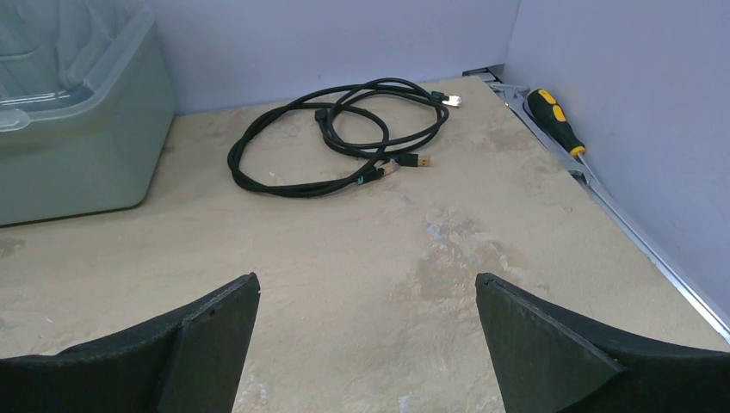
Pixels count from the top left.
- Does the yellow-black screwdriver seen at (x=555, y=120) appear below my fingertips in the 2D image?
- No
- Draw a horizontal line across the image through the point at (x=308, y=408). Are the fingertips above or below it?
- Above
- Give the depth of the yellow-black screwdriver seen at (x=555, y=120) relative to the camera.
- Around 43.5cm
